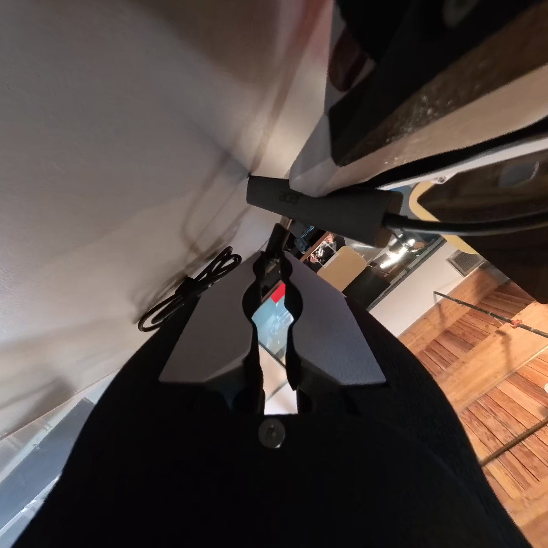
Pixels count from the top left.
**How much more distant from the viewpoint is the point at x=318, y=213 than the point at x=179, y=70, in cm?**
3.7 cm behind.

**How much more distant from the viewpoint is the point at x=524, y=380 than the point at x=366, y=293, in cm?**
72.7 cm behind.

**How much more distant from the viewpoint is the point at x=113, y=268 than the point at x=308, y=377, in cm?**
5.3 cm behind.

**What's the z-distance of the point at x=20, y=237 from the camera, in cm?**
The point at x=20, y=237 sits about 7.1 cm away.

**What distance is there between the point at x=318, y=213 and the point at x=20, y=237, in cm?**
I get 10.7 cm.

